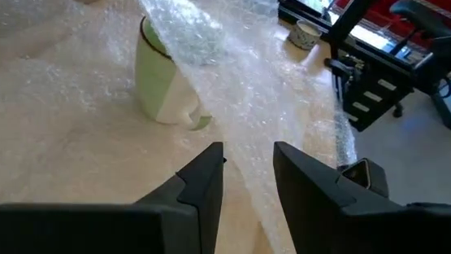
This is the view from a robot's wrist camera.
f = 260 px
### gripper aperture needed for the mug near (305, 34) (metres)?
Looks like 0.057 metres.

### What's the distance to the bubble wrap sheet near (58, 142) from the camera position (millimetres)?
Estimated at 251 millimetres.

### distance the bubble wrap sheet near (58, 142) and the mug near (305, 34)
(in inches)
Looks like 19.4 inches.

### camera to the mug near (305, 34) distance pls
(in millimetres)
The mug near (305, 34) sits about 554 millimetres away.

